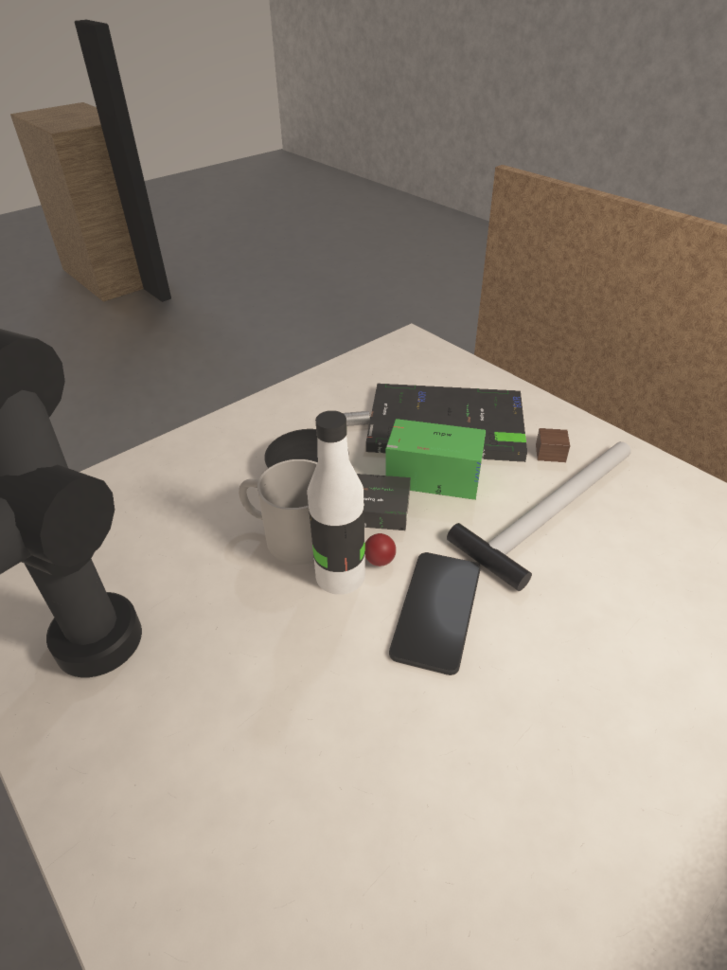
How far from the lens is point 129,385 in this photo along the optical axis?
2676 millimetres

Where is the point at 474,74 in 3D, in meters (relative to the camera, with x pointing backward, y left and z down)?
(-3.653, -0.639, -2.359)

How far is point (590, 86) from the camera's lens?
3.186 metres

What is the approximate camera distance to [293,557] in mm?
775

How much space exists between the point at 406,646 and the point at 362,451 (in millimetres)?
349

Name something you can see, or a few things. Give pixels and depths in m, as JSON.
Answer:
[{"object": "book", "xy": [453, 411], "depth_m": 0.987}, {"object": "block", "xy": [552, 445], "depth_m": 0.902}]

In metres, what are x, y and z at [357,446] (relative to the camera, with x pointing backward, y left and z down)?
(-0.955, 0.009, -0.058)

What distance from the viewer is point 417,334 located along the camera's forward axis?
1.206 meters

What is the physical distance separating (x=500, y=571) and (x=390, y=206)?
404.6 cm

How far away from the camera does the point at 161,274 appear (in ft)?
10.409

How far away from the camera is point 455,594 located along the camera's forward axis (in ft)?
2.408

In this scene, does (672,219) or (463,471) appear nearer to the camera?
(463,471)

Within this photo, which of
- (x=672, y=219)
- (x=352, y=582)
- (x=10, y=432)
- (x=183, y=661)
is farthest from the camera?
(x=672, y=219)

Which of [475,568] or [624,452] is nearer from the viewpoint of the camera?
[475,568]

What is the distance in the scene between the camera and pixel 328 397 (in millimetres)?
1054

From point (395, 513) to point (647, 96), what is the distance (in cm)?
316.8

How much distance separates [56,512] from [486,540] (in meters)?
0.520

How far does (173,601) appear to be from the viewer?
2.437ft
